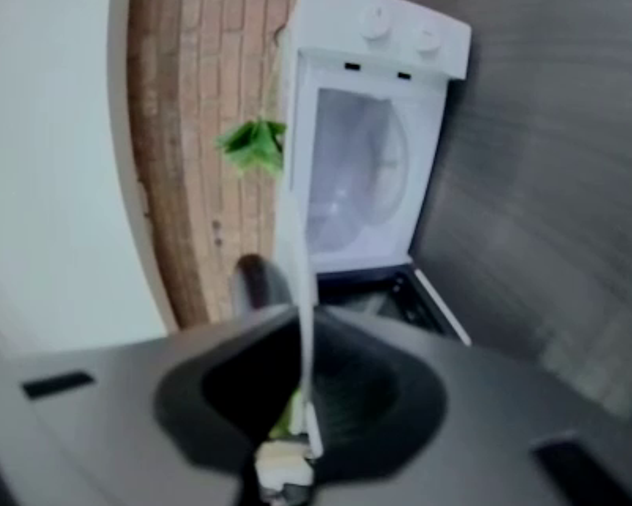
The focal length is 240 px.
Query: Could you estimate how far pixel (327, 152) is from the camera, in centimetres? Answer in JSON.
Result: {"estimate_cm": 54.5}
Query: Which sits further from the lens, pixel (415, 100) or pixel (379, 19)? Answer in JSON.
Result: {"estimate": "pixel (415, 100)"}
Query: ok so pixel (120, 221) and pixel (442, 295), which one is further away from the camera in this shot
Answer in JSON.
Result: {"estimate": "pixel (120, 221)"}
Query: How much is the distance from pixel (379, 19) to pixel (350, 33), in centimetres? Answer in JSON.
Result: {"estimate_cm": 3.8}
